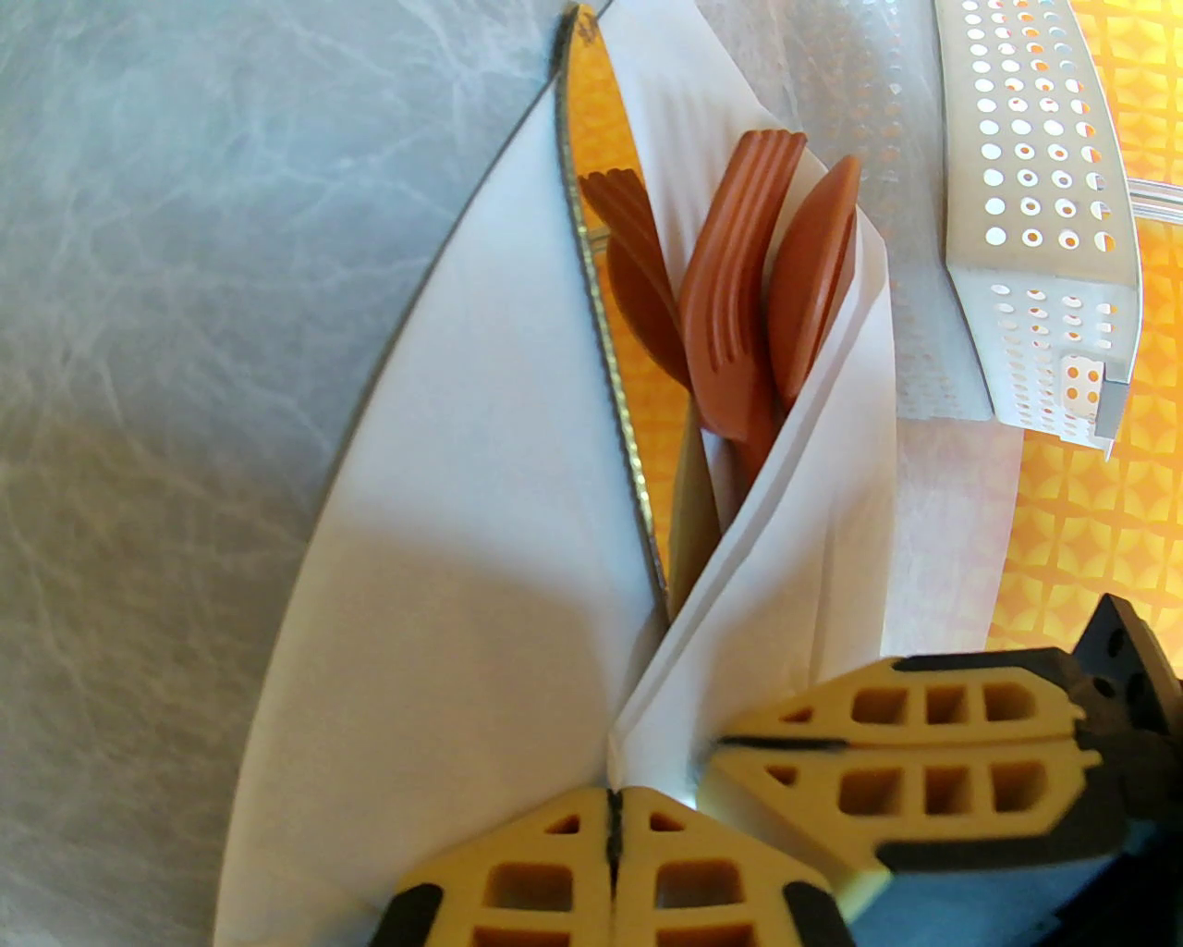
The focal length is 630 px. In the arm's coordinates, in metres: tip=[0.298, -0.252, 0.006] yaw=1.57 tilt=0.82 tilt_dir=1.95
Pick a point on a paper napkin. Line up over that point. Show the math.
Paper napkin: pixel (444, 554)
Spot straight below the gripper: (562, 780)
Gap right in the image ~ -0.021 m
Gap up in the image ~ 0.044 m
Image right, in the arm's axes = (cos(yaw), sin(yaw)) = (cos(1.57), sin(1.57)) = (0.001, 1.000)
Image up, in the arm's axes = (-sin(yaw), cos(yaw)) = (-1.000, 0.001)
Move = gap right * image right + gap up * image up = -0.021 * (0.001, 1.000) + 0.044 * (-1.000, 0.001) = (-0.044, -0.021) m
Goal = tip + move = (0.298, -0.252) + (-0.044, -0.021) = (0.254, -0.273) m
Distance to move = sqrt((-0.044)**2 + (-0.021)**2) = 0.049 m
Lined up before the move (within 0.02 m)? 0.049 >= 0.02, so no
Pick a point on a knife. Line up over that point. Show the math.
Knife: pixel (601, 277)
Spot straight below the gripper: (562, 780)
Gap right in the image ~ 0.001 m
Gap up in the image ~ 0.075 m
Image right, in the arm's axes = (cos(yaw), sin(yaw)) = (cos(1.57), sin(1.57)) = (0.001, 1.000)
Image up, in the arm's axes = (-sin(yaw), cos(yaw)) = (-1.000, 0.001)
Move = gap right * image right + gap up * image up = 0.001 * (0.001, 1.000) + 0.075 * (-1.000, 0.001) = (-0.075, 0.001) m
Goal = tip + move = (0.298, -0.252) + (-0.075, 0.001) = (0.223, -0.251) m
Distance to move = sqrt((-0.075)**2 + 0.001**2) = 0.075 m
Lined up before the move (within 0.02 m)? 0.075 >= 0.02, so no
